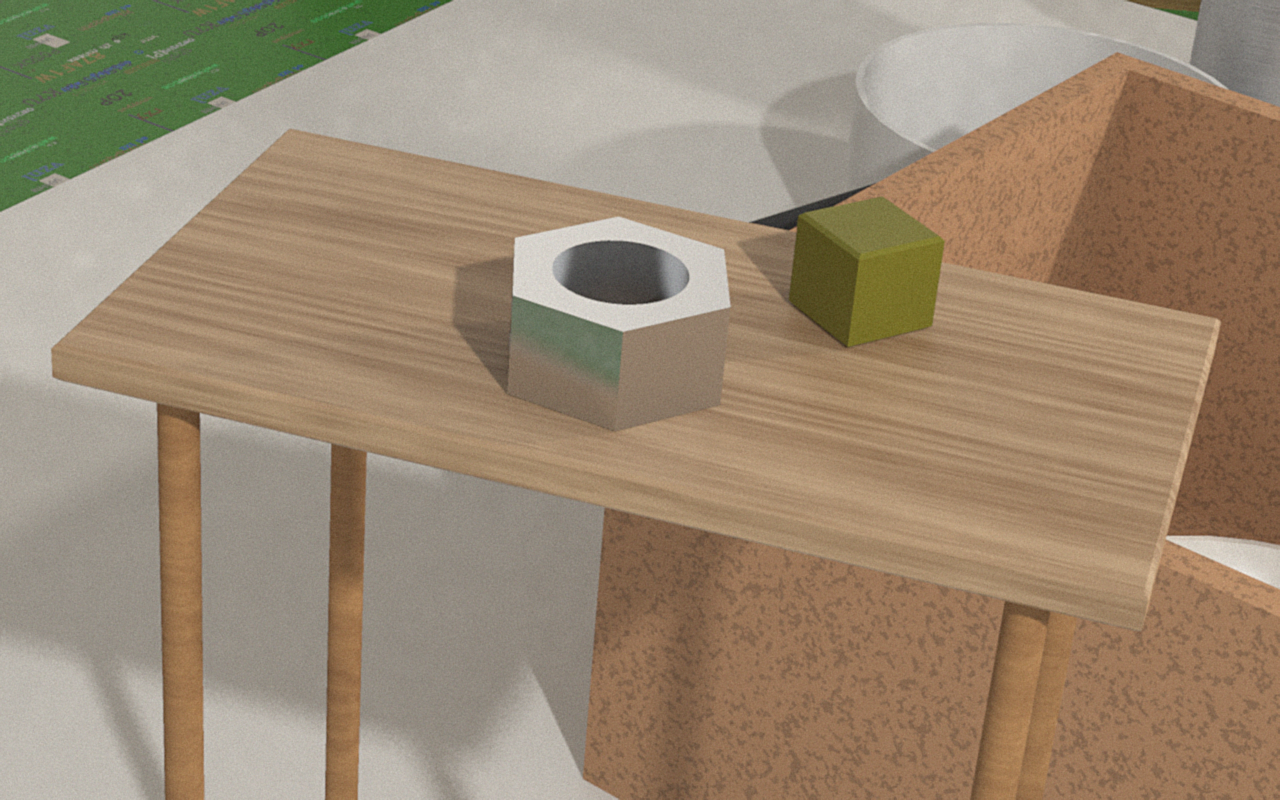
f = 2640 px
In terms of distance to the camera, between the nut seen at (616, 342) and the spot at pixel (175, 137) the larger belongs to the spot at pixel (175, 137).
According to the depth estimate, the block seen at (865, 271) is 49cm from the camera.
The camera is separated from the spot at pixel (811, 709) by 79cm.
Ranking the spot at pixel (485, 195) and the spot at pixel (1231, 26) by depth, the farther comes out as the spot at pixel (1231, 26).
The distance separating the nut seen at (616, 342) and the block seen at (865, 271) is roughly 6cm.
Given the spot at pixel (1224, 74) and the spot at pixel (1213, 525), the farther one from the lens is the spot at pixel (1224, 74).
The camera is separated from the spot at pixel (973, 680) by 74cm.
